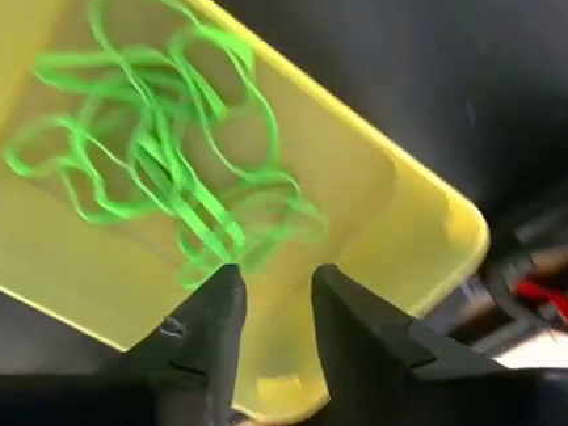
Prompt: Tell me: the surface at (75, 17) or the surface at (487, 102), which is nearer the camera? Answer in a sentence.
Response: Looking at the surface at (75, 17) and the surface at (487, 102), what sits nearer the lens is the surface at (75, 17).

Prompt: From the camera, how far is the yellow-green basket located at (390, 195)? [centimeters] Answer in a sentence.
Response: The camera sees the yellow-green basket located at (390, 195) at a depth of 21.4 cm.

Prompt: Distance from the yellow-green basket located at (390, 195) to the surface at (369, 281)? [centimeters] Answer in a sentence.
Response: The segment joining the surface at (369, 281) and the yellow-green basket located at (390, 195) has a length of 4.3 cm.

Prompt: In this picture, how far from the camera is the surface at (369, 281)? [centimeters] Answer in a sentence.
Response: The distance from the camera to the surface at (369, 281) is 20.2 cm.

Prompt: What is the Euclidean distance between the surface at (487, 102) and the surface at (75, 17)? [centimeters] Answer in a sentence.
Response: Measured in 3D, the distance from the surface at (487, 102) to the surface at (75, 17) is 18.2 cm.

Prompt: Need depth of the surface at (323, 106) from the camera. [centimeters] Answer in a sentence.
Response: Looking through the camera, the surface at (323, 106) is about 19.3 cm away.

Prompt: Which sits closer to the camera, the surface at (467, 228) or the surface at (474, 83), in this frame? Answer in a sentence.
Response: Between the surface at (467, 228) and the surface at (474, 83), the one that comes first in depth is the surface at (467, 228).

